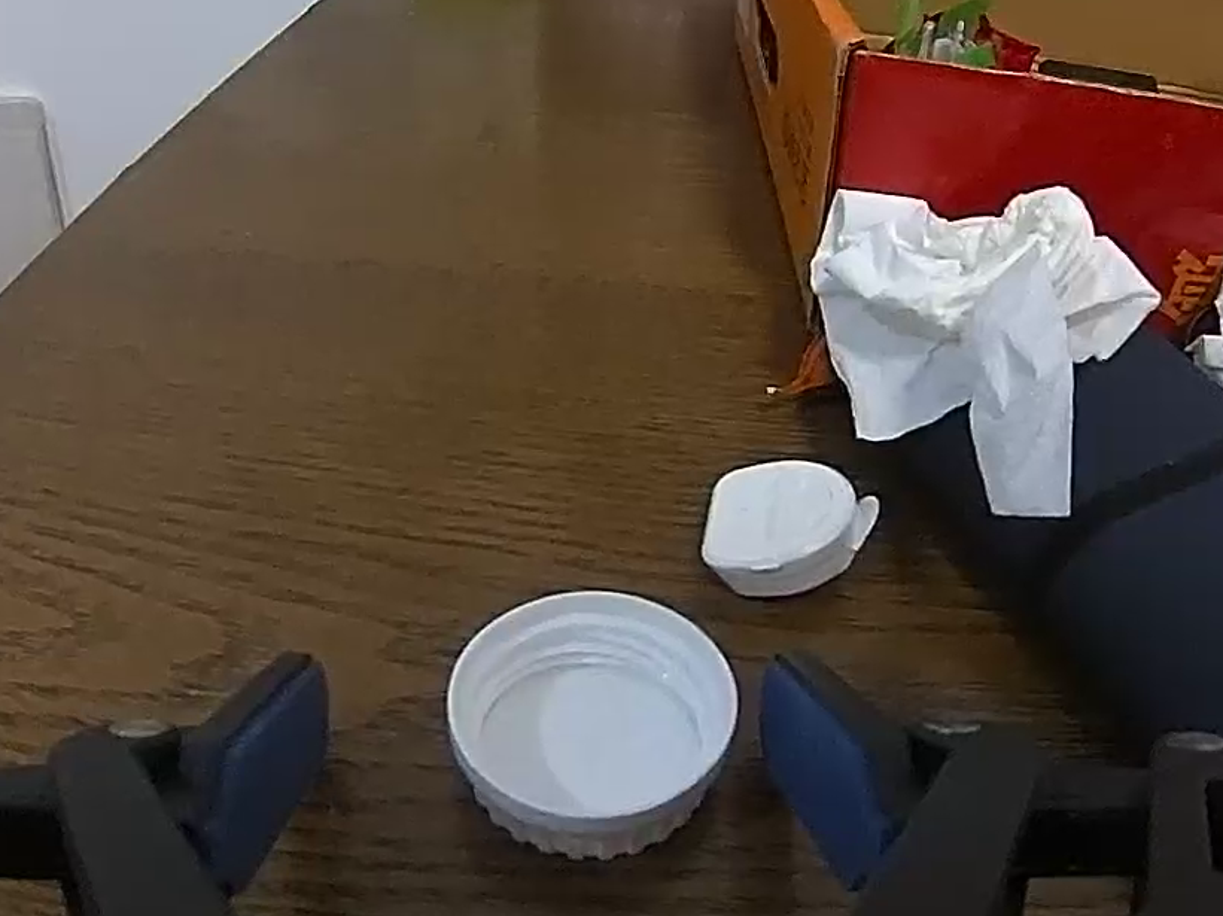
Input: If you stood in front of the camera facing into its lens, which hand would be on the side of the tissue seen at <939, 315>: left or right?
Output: left
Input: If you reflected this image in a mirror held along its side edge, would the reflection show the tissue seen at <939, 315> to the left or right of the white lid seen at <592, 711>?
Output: left
